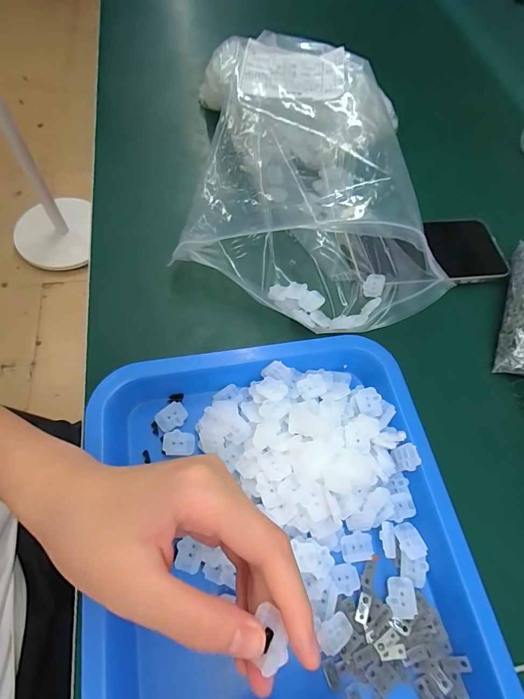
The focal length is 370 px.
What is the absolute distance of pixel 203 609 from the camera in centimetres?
14.1

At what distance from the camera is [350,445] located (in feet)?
0.784

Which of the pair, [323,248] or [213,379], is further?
[323,248]

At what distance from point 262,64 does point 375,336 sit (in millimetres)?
276

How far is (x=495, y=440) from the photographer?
0.297 m

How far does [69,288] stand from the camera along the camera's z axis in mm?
1073

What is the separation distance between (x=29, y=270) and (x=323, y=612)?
1201 mm

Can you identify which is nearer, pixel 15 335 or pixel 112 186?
pixel 112 186

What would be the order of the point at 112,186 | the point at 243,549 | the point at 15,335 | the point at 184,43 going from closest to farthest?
the point at 243,549
the point at 112,186
the point at 184,43
the point at 15,335

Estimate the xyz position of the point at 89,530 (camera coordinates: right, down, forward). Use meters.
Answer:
(-0.074, 0.078, 0.158)

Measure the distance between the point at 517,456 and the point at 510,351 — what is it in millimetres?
86

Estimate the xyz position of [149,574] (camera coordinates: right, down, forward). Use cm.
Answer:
(-4.5, 9.0, 14.6)

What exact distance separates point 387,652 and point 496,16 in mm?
1014

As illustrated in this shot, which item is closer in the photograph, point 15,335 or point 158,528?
point 158,528

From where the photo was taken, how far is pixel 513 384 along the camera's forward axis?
0.315 m

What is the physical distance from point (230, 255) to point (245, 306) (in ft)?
0.177

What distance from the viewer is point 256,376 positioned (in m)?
0.279

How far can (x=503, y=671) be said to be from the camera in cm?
22.1

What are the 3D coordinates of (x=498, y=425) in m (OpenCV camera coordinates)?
(0.195, 0.062, 0.302)

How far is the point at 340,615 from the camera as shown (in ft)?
0.717

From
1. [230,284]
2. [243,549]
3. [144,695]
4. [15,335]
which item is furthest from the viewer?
[15,335]

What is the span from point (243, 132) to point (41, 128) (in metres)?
1.303

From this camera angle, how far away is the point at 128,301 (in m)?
0.317
